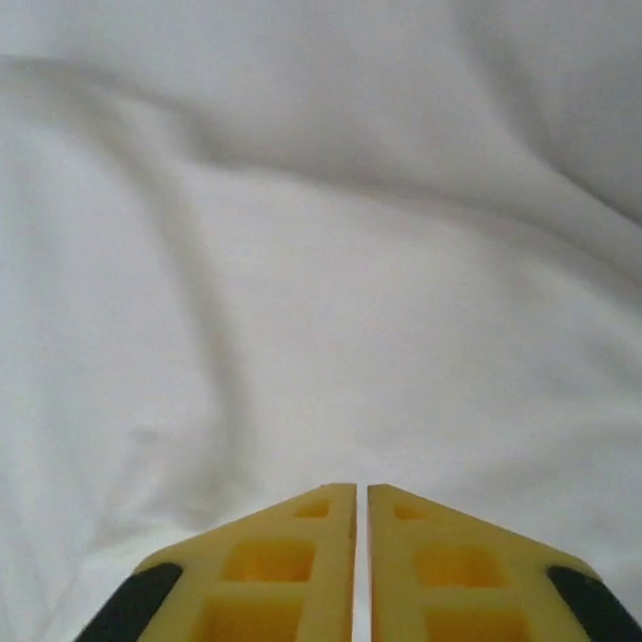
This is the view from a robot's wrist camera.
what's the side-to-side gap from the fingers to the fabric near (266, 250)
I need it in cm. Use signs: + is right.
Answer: -3
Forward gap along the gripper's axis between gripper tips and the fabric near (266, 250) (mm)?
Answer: 99
